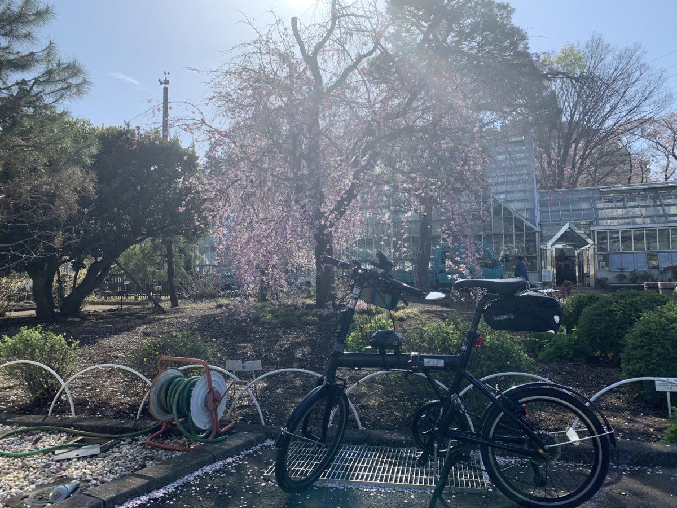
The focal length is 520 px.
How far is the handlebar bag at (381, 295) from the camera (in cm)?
336.7
